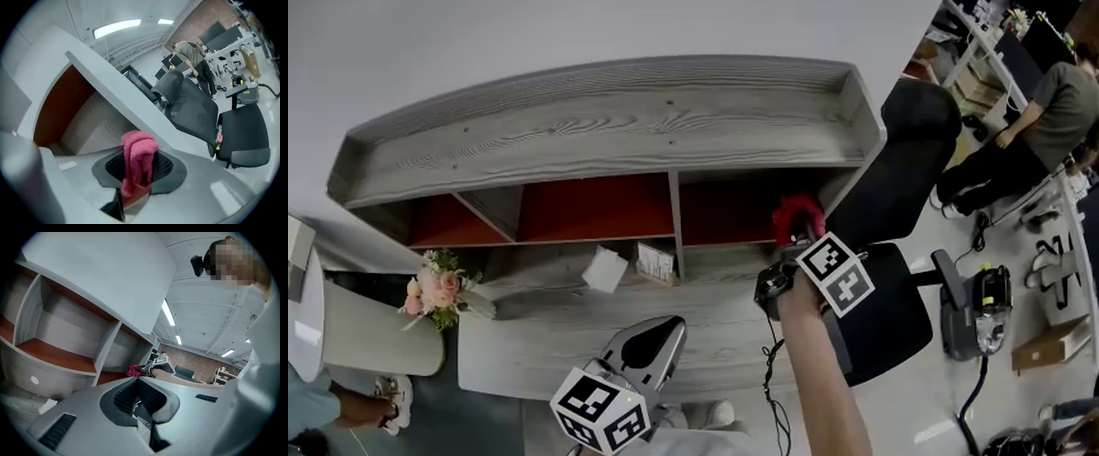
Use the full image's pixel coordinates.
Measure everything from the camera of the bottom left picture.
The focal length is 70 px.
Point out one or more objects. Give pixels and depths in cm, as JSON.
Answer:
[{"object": "cloth", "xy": [133, 370], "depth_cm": 35.2}]

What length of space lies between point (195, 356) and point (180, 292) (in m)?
4.608

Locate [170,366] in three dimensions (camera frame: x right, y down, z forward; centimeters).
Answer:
(12.6, 9.3, 24.6)

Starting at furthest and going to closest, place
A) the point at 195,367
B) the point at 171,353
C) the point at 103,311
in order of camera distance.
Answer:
the point at 171,353, the point at 195,367, the point at 103,311

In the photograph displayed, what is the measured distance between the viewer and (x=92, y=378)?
0.214 m

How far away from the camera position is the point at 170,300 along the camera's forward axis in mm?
1735

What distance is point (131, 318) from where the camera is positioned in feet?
1.309

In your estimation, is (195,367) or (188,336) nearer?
(188,336)

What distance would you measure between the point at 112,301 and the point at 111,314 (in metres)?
0.165

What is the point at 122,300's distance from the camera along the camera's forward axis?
12.80 inches

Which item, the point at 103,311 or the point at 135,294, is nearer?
the point at 103,311

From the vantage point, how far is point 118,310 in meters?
0.330

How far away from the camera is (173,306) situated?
191.8cm

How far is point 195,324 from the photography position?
83.84 inches

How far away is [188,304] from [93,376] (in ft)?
8.056

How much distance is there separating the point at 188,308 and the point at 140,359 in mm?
2309

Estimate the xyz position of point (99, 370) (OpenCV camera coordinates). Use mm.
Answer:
(-145, 98, 206)

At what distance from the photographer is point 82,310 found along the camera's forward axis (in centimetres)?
21.1
